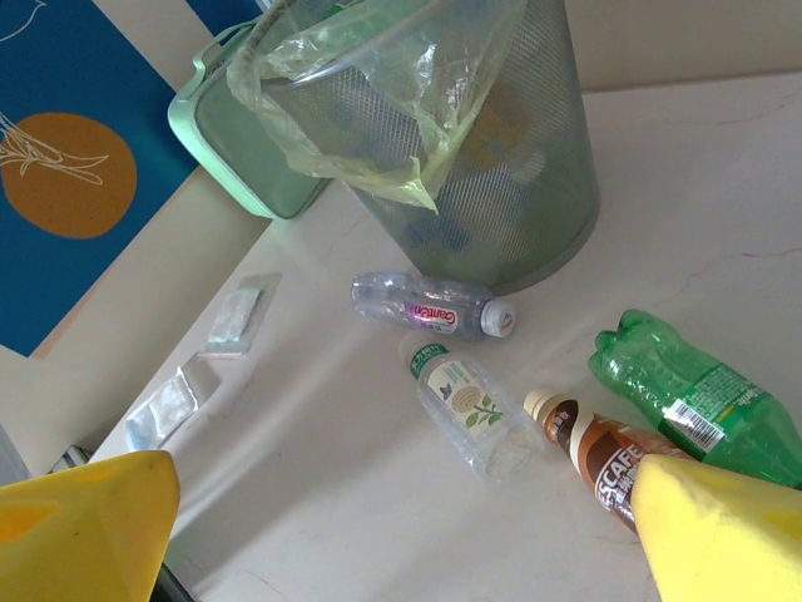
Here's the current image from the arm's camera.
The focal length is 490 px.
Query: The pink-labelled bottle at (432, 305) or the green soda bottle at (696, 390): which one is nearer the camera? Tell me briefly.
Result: The green soda bottle is closer.
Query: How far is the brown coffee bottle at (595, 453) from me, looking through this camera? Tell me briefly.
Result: Its depth is about 31.7 cm.
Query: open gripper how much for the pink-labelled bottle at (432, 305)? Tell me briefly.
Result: 4.9 cm or so.
